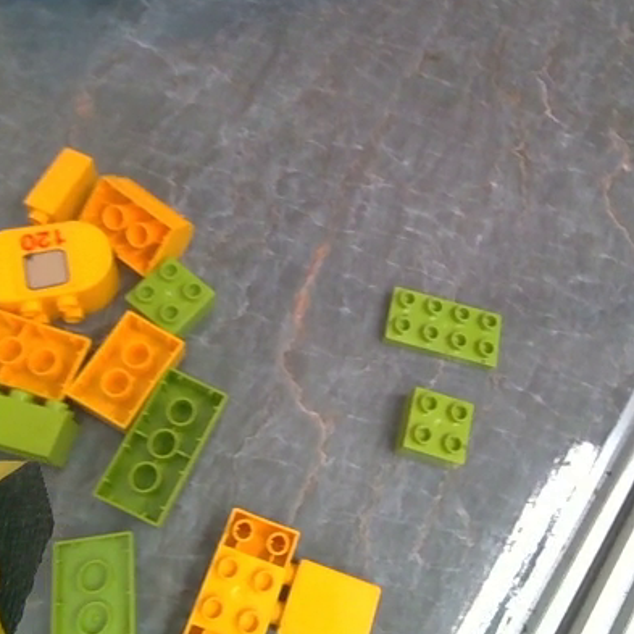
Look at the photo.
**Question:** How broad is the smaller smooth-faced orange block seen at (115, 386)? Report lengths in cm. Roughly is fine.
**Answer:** Around 3cm, I'd say.

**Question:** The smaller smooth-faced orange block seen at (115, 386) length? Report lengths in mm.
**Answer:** I'd say 47mm.

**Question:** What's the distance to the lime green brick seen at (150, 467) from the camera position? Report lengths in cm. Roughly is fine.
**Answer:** 28cm or so.

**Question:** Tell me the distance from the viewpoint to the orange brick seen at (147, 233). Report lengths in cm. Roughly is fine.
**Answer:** It's roughly 32cm from the lens.

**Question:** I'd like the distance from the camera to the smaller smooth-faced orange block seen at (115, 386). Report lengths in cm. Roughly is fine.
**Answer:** Looks like 29cm.

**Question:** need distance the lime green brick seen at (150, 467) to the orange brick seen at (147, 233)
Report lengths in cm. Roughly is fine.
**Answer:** Roughly 11cm.

